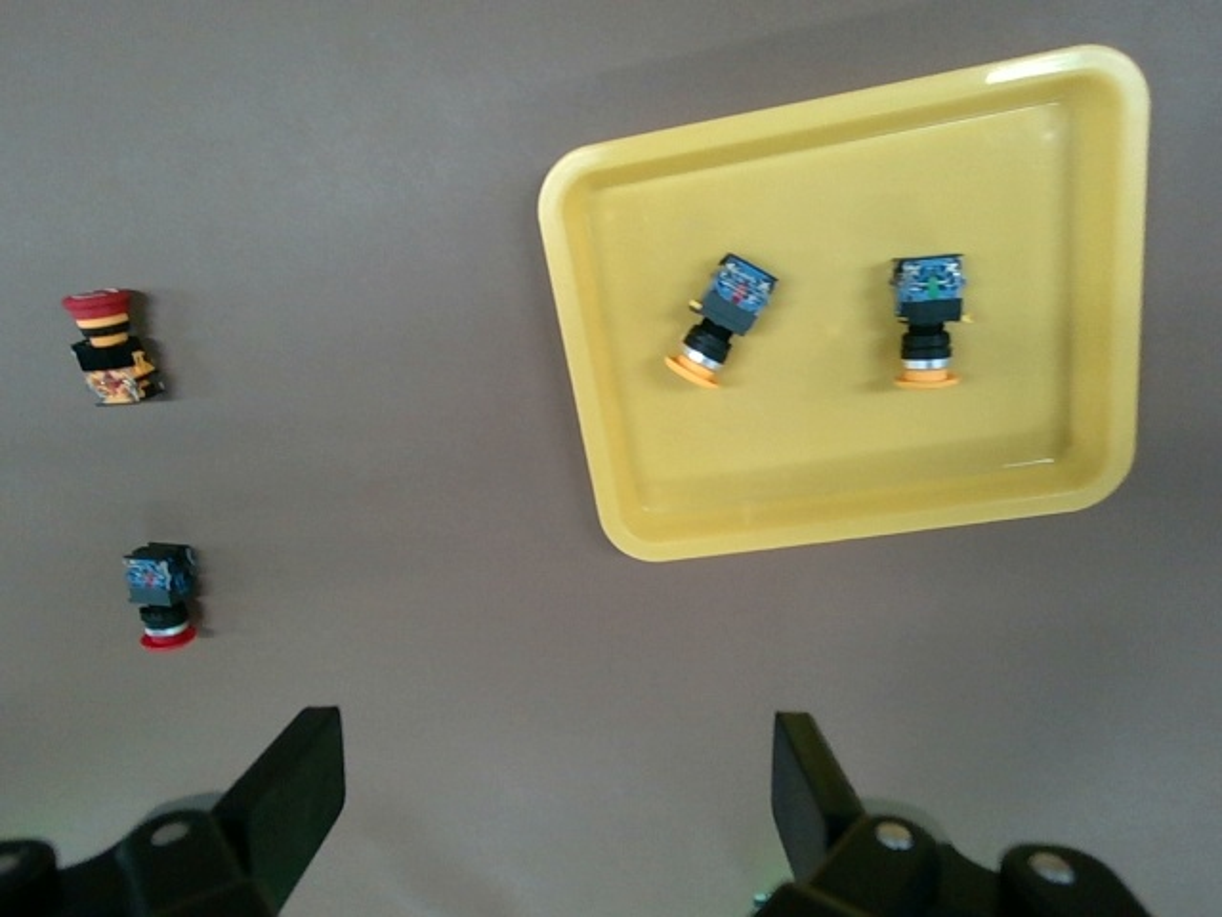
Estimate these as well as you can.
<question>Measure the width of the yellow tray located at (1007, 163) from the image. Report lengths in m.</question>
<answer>I'd put it at 0.335 m.</answer>
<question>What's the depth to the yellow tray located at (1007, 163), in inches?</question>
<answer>The depth is 16.8 in.</answer>
